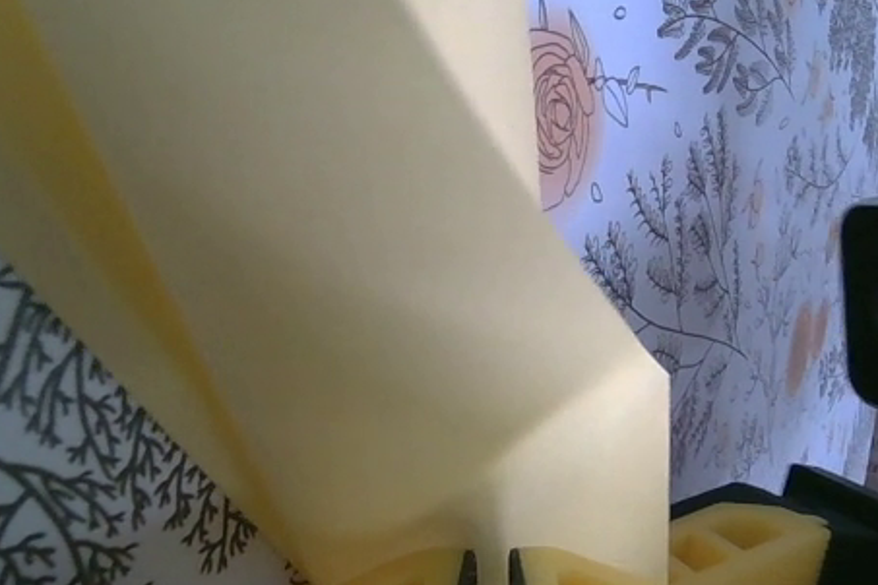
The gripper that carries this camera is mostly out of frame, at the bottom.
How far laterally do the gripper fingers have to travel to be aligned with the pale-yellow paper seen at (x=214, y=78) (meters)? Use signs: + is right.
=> -0.023
